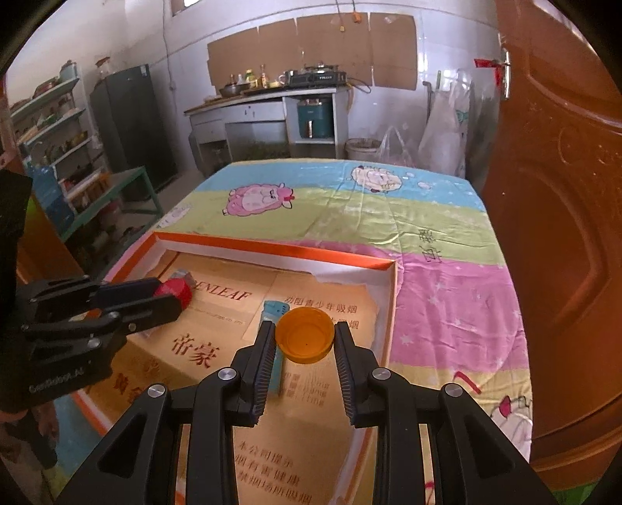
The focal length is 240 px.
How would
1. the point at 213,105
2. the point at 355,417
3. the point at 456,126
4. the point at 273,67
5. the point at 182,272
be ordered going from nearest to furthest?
the point at 355,417
the point at 182,272
the point at 456,126
the point at 213,105
the point at 273,67

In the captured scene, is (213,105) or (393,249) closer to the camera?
(393,249)

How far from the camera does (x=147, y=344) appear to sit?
0.608 ft

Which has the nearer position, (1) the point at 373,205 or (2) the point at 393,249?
(2) the point at 393,249

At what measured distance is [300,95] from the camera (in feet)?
4.179

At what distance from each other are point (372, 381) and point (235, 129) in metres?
1.953

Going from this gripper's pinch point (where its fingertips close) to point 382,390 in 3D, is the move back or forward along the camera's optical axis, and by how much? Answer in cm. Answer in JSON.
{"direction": "back", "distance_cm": 5.8}

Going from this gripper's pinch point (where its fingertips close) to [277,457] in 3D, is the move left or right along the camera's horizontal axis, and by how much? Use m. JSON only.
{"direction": "left", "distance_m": 0.020}

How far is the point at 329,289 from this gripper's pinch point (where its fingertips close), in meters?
0.092

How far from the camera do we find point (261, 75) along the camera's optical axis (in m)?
1.529

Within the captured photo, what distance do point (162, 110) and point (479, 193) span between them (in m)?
3.019

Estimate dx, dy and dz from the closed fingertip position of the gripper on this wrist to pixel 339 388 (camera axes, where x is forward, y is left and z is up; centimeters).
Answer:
(2.4, -2.2, -5.0)

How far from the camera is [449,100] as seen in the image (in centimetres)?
80.2

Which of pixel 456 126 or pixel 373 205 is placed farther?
pixel 456 126

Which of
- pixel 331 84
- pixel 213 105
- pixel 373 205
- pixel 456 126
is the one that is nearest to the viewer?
pixel 373 205

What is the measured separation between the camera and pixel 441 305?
7.71 inches

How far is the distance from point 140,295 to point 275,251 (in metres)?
0.131

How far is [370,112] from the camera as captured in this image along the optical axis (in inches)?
59.21

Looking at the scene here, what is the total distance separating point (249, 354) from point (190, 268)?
8.12 inches

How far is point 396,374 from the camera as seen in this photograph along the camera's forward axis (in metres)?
0.077

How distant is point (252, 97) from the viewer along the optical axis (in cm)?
124.7

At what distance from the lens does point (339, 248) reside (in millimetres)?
260

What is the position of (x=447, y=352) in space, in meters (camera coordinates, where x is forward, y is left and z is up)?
(0.163, -0.115, -0.071)

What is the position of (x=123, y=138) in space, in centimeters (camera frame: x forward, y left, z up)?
(156.9, 177.7, 123.6)

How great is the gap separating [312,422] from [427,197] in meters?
0.342

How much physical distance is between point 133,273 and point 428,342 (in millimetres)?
335

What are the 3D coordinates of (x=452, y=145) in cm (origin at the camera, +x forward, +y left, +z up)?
(91.8, -72.2, 60.1)
